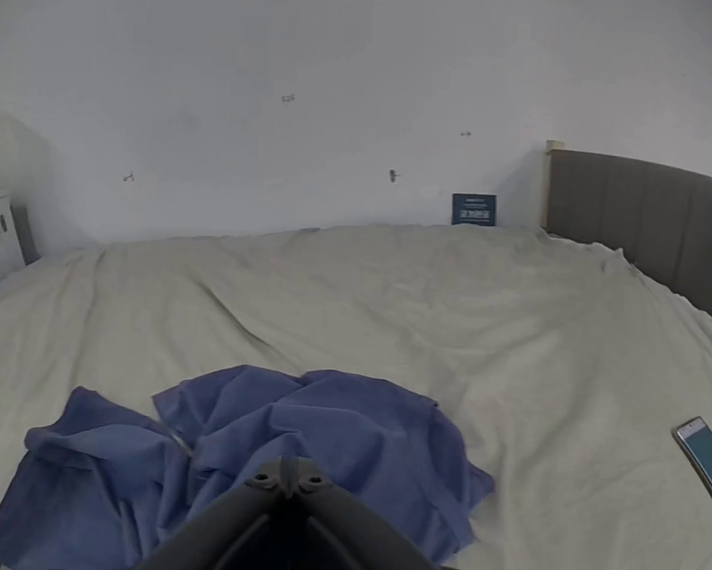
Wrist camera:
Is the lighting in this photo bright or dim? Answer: Fairly dim and flat.
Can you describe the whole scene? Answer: A gripper points toward a bed covered with a pale, wrinkled sheet, with a crumpled blue garment lying in front of it. A phone lies near the right edge, below a dark padded headboard. Behind the bed is a plain pale wall with a few small marks, and a small dark blue item with white print stands against it.
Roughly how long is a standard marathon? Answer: About 42.2 kilometres.
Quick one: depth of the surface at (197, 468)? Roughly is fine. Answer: around 22 centimeters
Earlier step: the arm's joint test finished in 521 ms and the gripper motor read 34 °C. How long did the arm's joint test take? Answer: The joint test took 521 ms.
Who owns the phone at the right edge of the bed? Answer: Can't tell from the photo.
